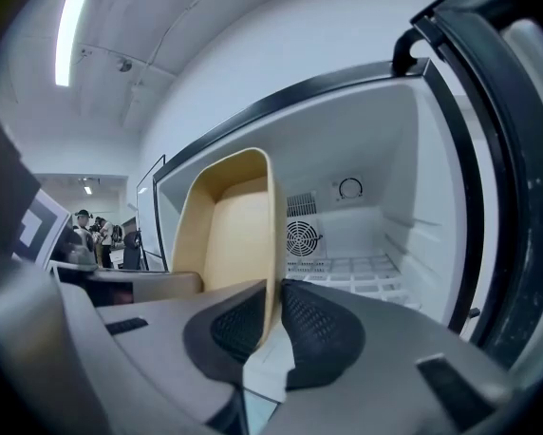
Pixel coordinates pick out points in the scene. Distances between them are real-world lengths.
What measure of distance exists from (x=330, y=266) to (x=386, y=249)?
0.11m

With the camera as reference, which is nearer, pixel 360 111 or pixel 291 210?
pixel 360 111

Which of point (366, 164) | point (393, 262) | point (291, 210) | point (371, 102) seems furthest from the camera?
point (291, 210)

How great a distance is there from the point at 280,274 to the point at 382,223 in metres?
0.24

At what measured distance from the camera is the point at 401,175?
121 mm

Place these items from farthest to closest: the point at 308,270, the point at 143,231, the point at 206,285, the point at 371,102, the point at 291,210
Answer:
the point at 143,231 > the point at 291,210 > the point at 308,270 > the point at 206,285 > the point at 371,102

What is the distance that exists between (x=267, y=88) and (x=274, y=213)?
0.86 metres

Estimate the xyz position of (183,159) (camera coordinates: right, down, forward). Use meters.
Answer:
(-0.121, -0.078, 0.170)

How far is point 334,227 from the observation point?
28.1cm

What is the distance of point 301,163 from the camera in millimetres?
209

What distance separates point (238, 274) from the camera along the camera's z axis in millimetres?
140

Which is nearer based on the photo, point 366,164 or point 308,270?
point 366,164

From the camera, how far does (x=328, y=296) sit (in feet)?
0.23

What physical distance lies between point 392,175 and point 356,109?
11.4cm

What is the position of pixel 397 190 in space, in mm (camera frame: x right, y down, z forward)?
(158, -32, 143)

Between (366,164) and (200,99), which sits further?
(200,99)

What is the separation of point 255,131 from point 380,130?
12.2 cm

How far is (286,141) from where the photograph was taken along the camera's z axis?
0.14 metres

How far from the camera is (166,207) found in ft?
0.77

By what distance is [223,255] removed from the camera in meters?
0.15

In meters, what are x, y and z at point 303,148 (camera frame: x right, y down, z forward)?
(0.037, -0.081, 0.155)

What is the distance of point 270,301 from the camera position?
94mm

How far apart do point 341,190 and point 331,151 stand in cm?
12.4
